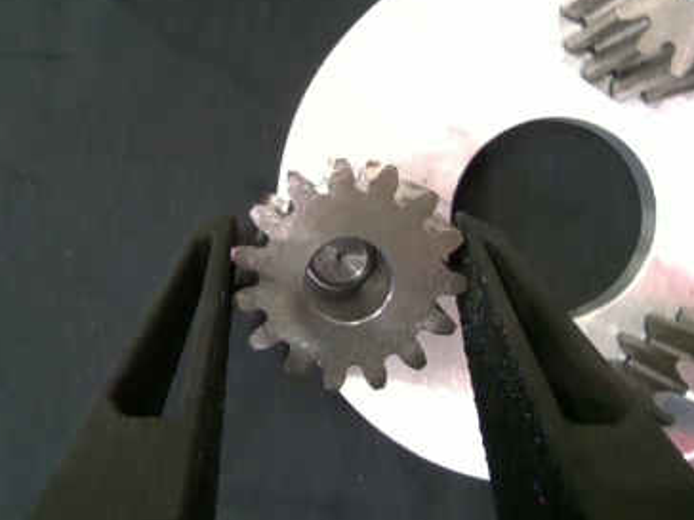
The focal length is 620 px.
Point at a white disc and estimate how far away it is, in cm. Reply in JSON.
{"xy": [449, 69], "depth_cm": 15.9}
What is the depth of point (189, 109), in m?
0.17
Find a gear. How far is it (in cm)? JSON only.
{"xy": [368, 221], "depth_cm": 10.8}
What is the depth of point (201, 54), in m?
0.17
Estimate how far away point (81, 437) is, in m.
0.07
